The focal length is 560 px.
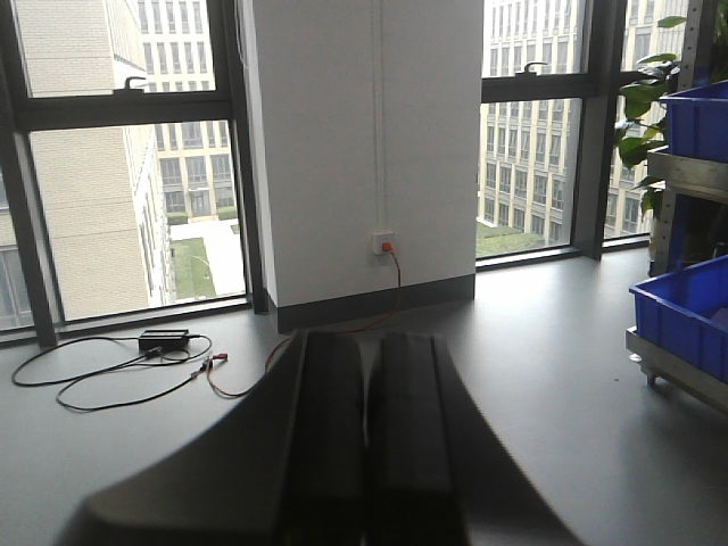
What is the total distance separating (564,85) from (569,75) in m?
0.05

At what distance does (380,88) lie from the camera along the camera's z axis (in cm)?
208.3

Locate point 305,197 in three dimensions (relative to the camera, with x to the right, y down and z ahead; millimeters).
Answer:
(-182, -187, 2091)

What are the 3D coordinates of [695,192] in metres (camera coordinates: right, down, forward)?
(0.882, -0.140, 1.457)

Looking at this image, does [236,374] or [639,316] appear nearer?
[639,316]

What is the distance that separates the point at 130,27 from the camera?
82.09 inches

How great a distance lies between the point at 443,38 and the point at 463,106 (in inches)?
10.61

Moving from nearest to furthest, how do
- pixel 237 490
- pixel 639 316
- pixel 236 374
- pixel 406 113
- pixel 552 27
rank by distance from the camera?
1. pixel 237 490
2. pixel 639 316
3. pixel 236 374
4. pixel 406 113
5. pixel 552 27

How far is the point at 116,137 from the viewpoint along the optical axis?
216.4 cm

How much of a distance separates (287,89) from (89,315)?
1.24 metres

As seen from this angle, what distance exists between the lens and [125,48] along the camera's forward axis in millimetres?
2097

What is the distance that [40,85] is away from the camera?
204.7 centimetres

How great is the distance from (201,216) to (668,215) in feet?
5.58

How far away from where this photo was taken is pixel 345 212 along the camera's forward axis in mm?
2155

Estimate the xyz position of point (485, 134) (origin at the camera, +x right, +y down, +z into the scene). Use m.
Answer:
(0.612, -0.525, 2.616)

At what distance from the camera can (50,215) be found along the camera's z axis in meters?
2.16

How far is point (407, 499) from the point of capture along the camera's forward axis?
0.225 ft

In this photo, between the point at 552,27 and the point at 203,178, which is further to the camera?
the point at 552,27

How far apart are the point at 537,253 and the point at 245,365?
1629mm

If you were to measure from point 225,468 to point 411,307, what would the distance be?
2307 millimetres

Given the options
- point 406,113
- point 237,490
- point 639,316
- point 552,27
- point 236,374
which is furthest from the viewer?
point 552,27

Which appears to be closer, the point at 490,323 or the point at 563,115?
the point at 490,323

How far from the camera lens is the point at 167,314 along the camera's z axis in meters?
2.34
